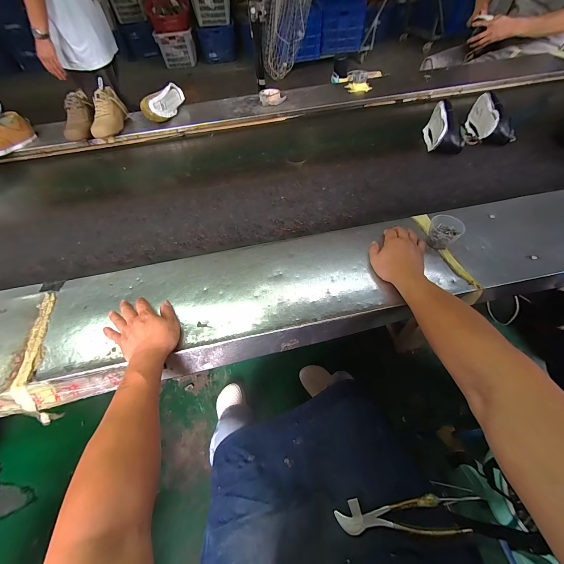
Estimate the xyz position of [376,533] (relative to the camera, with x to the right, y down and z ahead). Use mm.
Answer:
(153, 404, 427)

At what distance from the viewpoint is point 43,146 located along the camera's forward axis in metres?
1.003

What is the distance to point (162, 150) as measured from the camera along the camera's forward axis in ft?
3.363

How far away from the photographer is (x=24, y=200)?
3.331 ft

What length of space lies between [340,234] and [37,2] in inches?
71.48

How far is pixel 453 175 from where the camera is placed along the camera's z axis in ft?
2.656

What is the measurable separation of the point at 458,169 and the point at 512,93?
0.792 metres

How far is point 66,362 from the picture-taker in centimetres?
47.2

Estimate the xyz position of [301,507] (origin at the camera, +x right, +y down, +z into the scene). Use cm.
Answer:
(3.5, 39.6, 46.6)

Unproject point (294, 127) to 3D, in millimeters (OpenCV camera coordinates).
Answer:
(47, -588, 1009)

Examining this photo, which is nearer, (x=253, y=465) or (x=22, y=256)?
(x=253, y=465)

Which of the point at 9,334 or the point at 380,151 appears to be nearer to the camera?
the point at 9,334

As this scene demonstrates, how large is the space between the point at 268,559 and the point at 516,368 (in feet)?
1.448

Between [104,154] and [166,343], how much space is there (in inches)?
39.14

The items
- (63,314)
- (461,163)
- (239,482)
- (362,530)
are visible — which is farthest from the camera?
(461,163)

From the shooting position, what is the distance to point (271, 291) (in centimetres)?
53.0

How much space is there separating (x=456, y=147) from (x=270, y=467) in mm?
998

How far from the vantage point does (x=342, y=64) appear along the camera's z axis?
1.285 m

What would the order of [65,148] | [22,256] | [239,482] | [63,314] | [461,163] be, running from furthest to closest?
[65,148] → [461,163] → [22,256] → [63,314] → [239,482]

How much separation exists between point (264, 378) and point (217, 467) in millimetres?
673

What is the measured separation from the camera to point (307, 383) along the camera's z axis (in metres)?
1.063

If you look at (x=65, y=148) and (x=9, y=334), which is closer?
(x=9, y=334)

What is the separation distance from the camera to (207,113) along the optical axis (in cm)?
114.6
